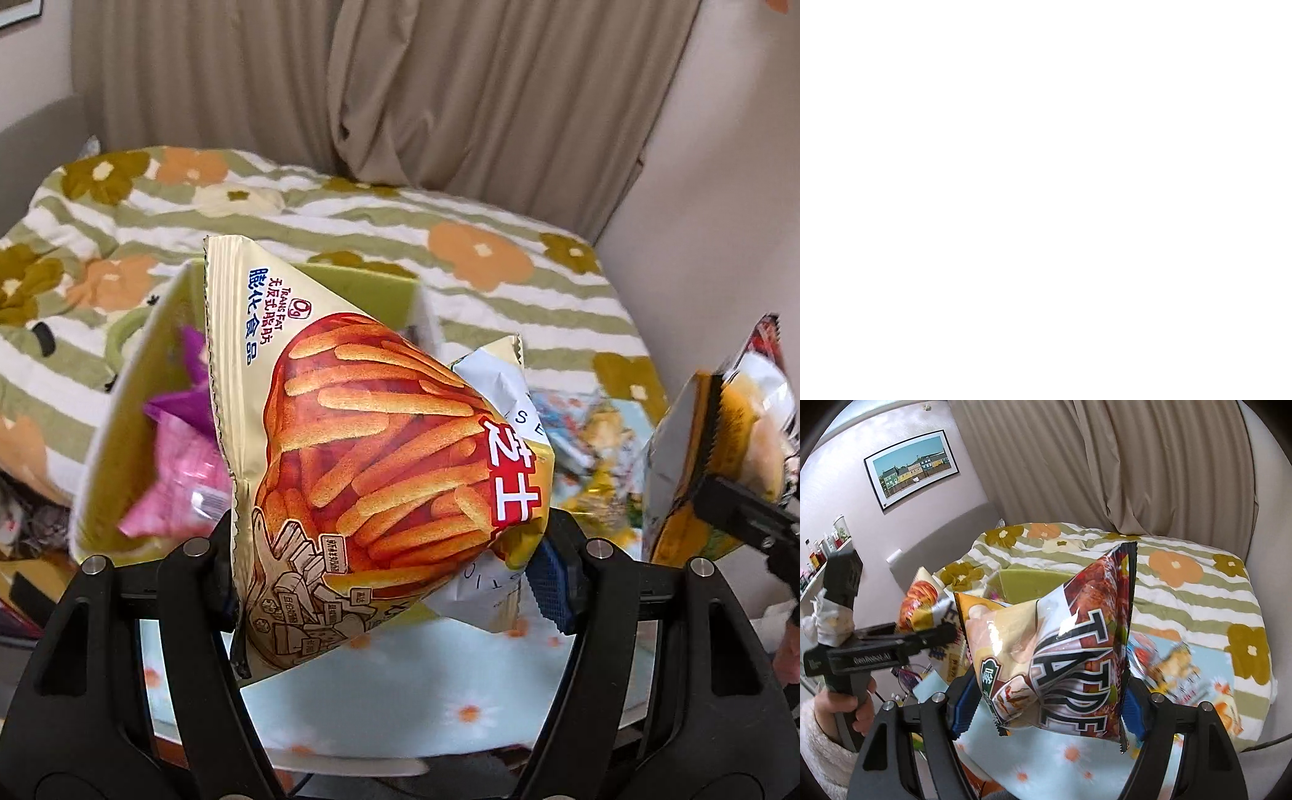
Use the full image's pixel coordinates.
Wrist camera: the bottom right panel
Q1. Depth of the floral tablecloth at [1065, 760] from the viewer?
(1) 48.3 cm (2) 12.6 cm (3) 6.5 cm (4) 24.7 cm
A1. 4

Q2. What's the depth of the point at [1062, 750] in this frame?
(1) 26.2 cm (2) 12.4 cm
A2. 1

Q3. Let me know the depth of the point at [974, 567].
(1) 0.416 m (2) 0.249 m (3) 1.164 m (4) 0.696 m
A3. 3

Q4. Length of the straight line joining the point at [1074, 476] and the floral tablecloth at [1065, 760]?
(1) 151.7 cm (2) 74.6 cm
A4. 1

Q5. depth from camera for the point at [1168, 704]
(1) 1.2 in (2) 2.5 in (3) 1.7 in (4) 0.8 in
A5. 2

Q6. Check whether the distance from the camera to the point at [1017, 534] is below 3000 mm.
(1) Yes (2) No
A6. 1

